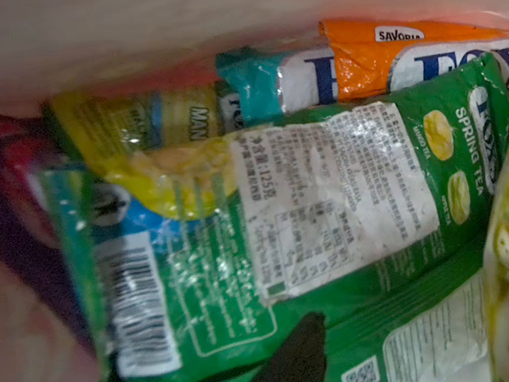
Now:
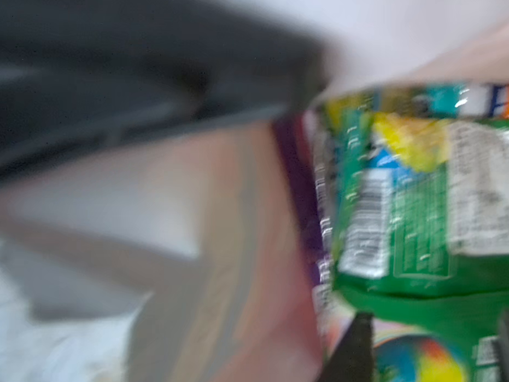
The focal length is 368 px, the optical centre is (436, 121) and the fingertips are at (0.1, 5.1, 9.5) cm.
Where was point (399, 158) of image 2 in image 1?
[159, 211]
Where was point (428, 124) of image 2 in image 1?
[199, 150]
